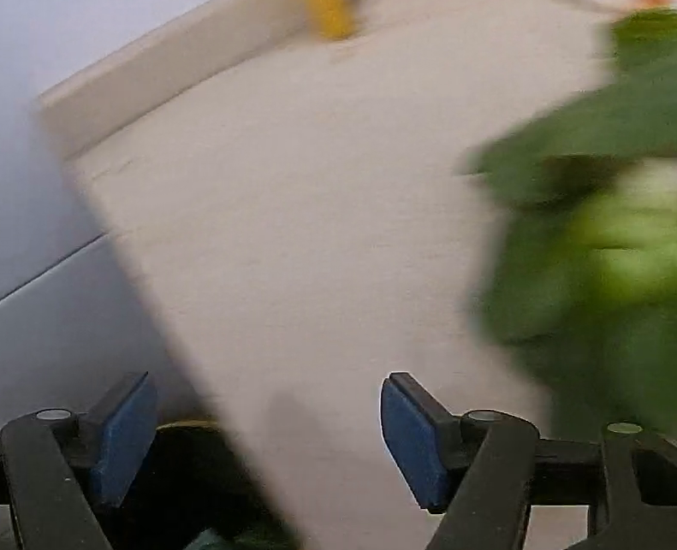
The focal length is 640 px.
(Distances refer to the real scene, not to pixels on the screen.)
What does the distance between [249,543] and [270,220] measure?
44.1cm

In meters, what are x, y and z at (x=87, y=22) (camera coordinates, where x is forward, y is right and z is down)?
(0.340, -0.149, -0.151)

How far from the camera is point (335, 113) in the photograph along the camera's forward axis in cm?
33.9

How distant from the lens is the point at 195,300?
0.272 metres

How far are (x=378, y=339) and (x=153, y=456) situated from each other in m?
0.404

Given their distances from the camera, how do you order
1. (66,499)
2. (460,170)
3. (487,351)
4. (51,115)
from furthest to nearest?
(51,115) → (460,170) → (487,351) → (66,499)

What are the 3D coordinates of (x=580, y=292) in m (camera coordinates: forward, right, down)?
(0.201, 0.080, 0.007)

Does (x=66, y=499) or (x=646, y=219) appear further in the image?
(x=646, y=219)

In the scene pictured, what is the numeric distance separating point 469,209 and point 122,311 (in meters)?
0.312

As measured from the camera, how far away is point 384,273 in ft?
0.854

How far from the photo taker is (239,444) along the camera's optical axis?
0.734 ft

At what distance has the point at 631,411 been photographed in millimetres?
188

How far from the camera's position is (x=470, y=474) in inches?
3.21

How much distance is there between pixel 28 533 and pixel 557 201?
7.85 inches

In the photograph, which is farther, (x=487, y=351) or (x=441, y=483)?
(x=487, y=351)

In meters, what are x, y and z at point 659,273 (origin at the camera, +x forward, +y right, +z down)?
(0.183, 0.101, 0.001)

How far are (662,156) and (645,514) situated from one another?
150 mm

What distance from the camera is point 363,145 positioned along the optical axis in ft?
1.039

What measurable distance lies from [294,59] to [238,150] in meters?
0.089

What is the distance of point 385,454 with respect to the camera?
0.210 metres

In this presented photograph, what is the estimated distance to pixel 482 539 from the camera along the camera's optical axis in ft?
0.216

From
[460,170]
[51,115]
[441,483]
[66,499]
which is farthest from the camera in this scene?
[51,115]
